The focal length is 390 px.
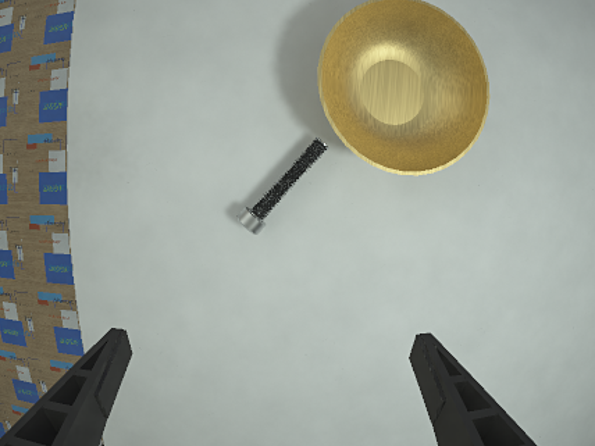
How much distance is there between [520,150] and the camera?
0.362m

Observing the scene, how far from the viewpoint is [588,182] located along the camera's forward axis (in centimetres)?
37.3

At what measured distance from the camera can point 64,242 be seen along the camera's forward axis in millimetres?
1086

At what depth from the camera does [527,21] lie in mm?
341

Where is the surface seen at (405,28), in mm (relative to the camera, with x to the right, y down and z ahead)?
(100, -174, 316)

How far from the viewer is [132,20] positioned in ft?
1.049

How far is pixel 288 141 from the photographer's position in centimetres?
34.8

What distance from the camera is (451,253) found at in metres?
0.374

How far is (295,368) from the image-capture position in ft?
1.258

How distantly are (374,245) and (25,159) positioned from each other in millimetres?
1177

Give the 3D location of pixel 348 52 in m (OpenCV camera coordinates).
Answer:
(0.046, -0.149, 0.321)
